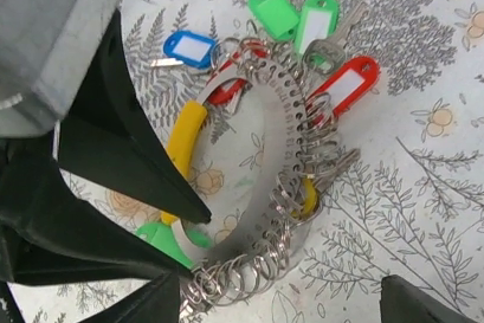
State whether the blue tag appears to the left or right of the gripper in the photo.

left

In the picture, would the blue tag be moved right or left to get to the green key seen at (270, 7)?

right

